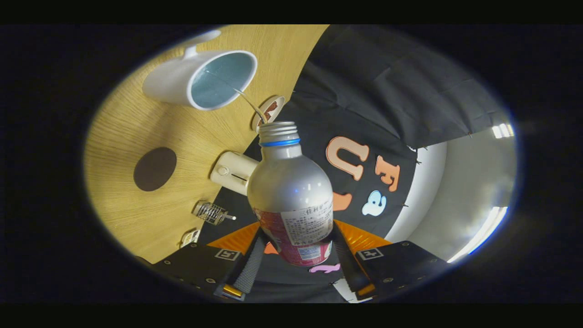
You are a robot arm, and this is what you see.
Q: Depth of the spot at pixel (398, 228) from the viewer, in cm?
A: 105.2
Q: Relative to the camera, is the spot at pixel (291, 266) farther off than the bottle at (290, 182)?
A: yes
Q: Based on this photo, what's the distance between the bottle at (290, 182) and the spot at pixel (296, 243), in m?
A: 0.059
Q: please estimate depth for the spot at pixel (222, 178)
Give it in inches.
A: 17.1
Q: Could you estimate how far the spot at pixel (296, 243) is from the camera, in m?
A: 0.107
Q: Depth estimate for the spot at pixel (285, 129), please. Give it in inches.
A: 3.9
